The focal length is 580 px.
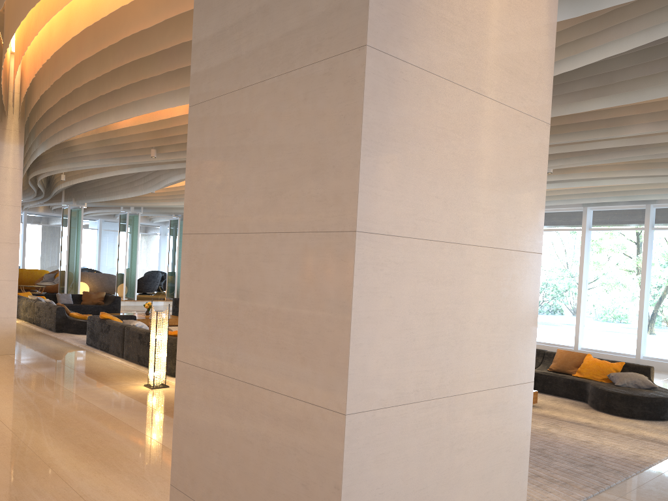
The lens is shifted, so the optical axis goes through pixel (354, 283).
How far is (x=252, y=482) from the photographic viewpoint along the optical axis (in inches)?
93.1

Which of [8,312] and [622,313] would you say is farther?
[622,313]

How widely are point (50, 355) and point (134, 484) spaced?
652 centimetres

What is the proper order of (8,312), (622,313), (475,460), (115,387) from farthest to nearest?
(622,313) → (8,312) → (115,387) → (475,460)

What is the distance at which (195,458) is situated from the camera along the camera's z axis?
271 centimetres

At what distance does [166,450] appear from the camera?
17.4ft

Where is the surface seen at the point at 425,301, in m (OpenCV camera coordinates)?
(0.28, 0.07, 2.22)

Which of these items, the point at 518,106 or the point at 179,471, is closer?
the point at 518,106

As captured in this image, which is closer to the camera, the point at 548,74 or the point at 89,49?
the point at 548,74

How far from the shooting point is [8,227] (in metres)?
9.65

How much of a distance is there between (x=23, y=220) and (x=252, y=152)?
87.2 ft

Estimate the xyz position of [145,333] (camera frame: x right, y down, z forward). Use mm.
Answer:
(-3337, 795, 9243)

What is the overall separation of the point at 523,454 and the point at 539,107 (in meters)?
1.66

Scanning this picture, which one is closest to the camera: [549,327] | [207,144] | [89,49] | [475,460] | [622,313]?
[475,460]

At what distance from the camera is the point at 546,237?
46.8 feet

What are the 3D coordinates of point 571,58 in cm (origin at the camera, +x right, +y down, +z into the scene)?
(180, -187, 480)

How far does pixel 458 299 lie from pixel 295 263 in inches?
27.0

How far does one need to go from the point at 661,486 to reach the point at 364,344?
4.36 metres

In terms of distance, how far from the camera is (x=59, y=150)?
11.7 meters

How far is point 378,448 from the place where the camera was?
6.85ft

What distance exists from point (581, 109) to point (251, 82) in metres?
4.57

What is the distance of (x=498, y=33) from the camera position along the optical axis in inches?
96.7

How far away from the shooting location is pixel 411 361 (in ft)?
7.18
